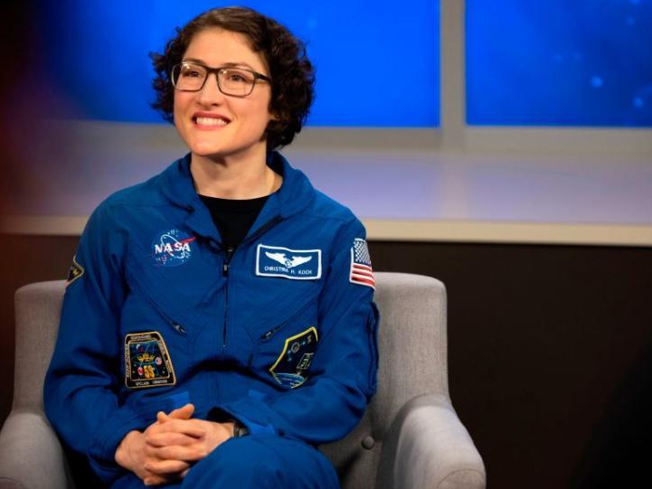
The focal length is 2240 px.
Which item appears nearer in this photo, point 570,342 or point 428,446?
point 428,446

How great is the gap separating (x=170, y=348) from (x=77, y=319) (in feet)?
0.53

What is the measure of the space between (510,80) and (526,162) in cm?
54

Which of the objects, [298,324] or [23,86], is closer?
[23,86]

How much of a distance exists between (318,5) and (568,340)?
2707mm

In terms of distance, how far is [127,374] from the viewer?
3.68 meters

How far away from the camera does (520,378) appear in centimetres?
520

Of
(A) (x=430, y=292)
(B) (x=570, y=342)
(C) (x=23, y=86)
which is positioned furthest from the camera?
(B) (x=570, y=342)

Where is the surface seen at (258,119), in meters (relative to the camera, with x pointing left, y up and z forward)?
(0.12, 0.21, 3.83)

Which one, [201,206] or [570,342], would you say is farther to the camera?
[570,342]

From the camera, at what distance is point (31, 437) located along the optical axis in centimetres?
346

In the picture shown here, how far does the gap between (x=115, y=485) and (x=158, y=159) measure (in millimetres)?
3474

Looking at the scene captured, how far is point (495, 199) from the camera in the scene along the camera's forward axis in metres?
5.69

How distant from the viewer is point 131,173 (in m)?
6.28

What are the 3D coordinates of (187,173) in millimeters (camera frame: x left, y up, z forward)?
(242, 125, 3921)

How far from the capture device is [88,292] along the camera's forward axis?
3.72m

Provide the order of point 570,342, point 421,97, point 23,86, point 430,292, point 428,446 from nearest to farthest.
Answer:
point 23,86, point 428,446, point 430,292, point 570,342, point 421,97

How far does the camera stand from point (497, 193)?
5.87m

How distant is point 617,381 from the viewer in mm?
5151

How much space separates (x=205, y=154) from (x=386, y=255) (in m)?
1.46

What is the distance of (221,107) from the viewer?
374 cm

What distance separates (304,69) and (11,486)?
1.15 meters

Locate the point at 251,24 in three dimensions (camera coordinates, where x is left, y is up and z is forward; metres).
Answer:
(0.13, 0.37, 3.81)
